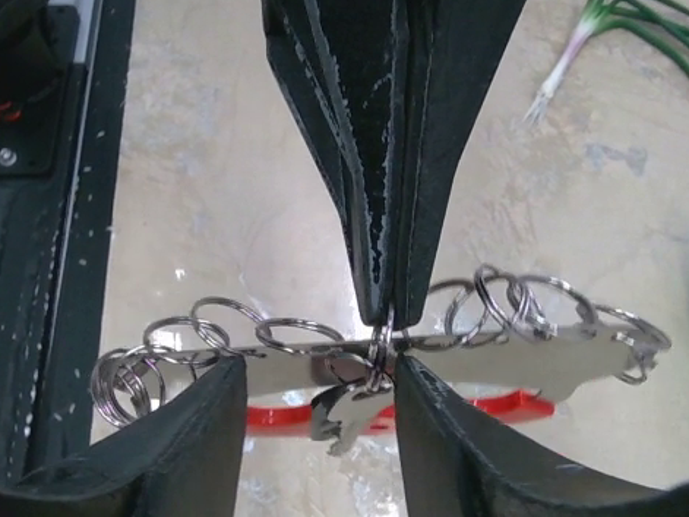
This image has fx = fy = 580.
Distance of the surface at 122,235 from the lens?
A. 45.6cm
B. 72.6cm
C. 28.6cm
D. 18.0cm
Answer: A
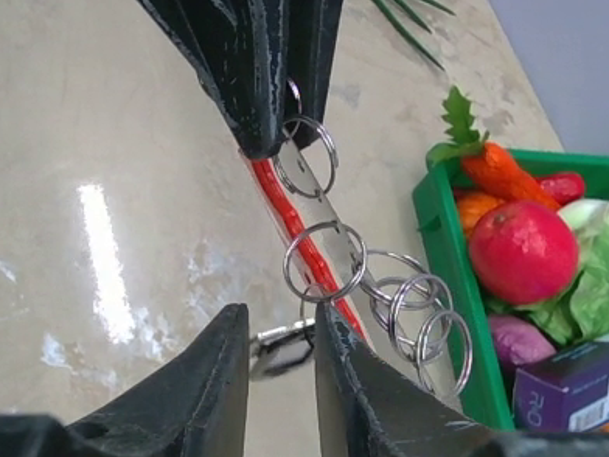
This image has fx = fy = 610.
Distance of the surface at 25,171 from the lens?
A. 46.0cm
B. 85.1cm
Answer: A
